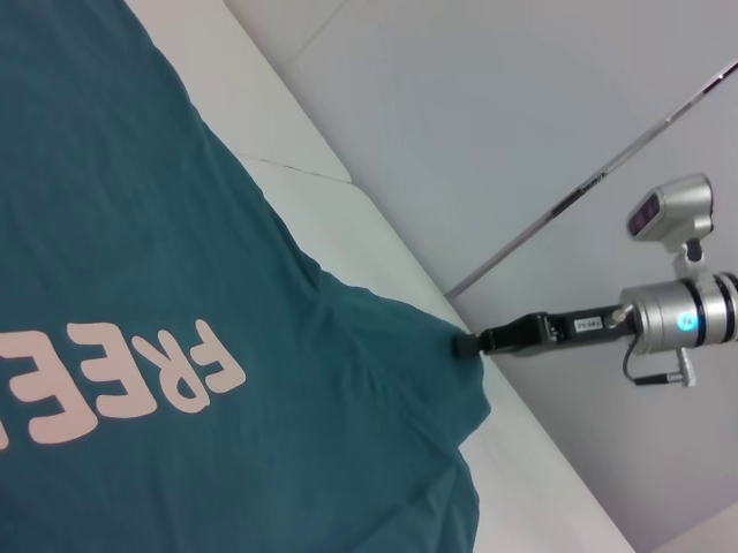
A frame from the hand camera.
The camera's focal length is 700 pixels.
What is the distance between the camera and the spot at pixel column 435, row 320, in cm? That's 69 centimetres.
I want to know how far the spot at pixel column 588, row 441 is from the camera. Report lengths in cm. Its depth is about 80 centimetres.
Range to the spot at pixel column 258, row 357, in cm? Looks like 44 centimetres.
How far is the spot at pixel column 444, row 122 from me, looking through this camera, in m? Roughly 0.84 metres from the viewpoint.
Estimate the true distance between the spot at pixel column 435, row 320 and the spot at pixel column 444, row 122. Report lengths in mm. The distance is about 276 millimetres.
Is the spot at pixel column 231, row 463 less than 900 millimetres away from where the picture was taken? yep
